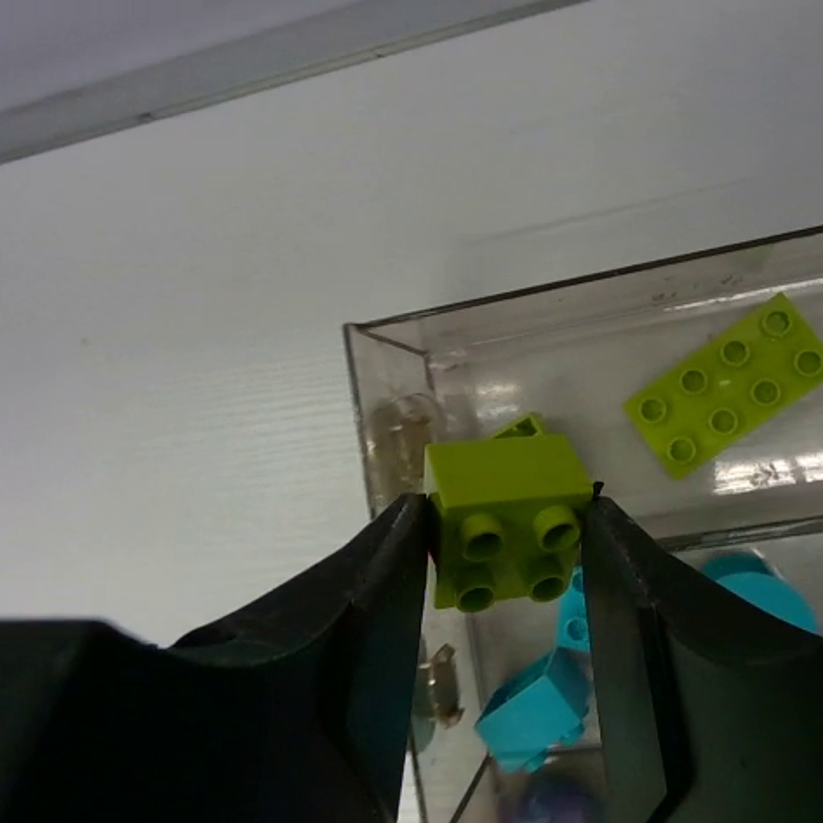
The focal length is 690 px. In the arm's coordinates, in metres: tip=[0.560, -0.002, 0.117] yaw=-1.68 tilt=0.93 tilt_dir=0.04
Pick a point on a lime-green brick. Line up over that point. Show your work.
Lime-green brick: pixel (512, 496)
Spot straight below the gripper: (504, 510)
Offset right in the image ≈ 0.006 m
Offset up in the image ≈ 0.004 m
Image right, in the arm's axes = (cos(yaw), sin(yaw)) = (cos(-1.68), sin(-1.68)) = (-0.109, -0.994)
Image up, in the arm's axes = (-sin(yaw), cos(yaw)) = (0.994, -0.109)
Move = offset right * image right + offset up * image up = 0.006 * (-0.109, -0.994) + 0.004 * (0.994, -0.109) = (0.003, -0.006) m
Target = tip + move = (0.560, -0.002) + (0.003, -0.006) = (0.563, -0.008) m
Distance to move = sqrt(0.003^2 + (-0.006)^2) = 0.007 m
Lined up before moving (within 0.02 m)? 0.007 < 0.02, so yes
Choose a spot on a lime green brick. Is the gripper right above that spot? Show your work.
Lime green brick: pixel (766, 361)
Spot straight below the gripper: (504, 510)
Offset right in the image ≈ 0.068 m
Offset up in the image ≈ 0.042 m
Image right, in the arm's axes = (cos(yaw), sin(yaw)) = (cos(-1.68), sin(-1.68)) = (-0.109, -0.994)
Image up, in the arm's axes = (-sin(yaw), cos(yaw)) = (0.994, -0.109)
Move = offset right * image right + offset up * image up = 0.068 * (-0.109, -0.994) + 0.042 * (0.994, -0.109) = (0.034, -0.072) m
Target = tip + move = (0.560, -0.002) + (0.034, -0.072) = (0.594, -0.074) m
Distance to move = sqrt(0.034^2 + (-0.072)^2) = 0.080 m
Lined up (within 0.02 m)? 0.080 >= 0.02, so no
